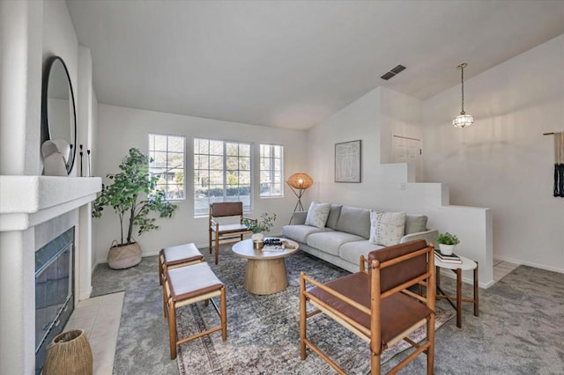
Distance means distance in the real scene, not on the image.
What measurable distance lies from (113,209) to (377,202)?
173 inches

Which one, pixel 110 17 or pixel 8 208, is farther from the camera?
pixel 110 17

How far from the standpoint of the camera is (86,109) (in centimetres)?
261

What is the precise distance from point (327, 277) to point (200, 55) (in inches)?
129

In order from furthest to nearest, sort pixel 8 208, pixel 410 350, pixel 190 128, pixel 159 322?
pixel 190 128 > pixel 159 322 > pixel 410 350 > pixel 8 208

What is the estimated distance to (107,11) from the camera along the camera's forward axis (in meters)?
2.22

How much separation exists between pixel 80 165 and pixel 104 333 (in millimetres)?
1689

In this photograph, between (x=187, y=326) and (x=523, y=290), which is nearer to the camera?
(x=187, y=326)

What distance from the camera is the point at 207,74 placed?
328 cm

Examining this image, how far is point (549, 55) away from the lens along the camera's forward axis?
11.1ft

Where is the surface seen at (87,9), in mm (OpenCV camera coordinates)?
(-1794, -1648, 2188)

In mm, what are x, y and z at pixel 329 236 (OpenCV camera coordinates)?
(715, 742, 3594)

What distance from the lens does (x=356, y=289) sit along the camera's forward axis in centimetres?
173

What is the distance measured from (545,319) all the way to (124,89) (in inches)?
217

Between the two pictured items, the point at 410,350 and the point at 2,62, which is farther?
the point at 410,350

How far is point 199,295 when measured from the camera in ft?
5.97

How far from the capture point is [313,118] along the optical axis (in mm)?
5121

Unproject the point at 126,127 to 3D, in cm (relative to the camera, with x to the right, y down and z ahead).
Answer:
(-255, -99, 388)

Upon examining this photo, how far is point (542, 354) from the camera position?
1.77 m

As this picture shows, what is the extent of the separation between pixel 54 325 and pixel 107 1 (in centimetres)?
274

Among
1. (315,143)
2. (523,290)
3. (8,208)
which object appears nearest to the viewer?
(8,208)

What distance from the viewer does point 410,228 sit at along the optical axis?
3.12m

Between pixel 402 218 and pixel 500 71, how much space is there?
3069mm
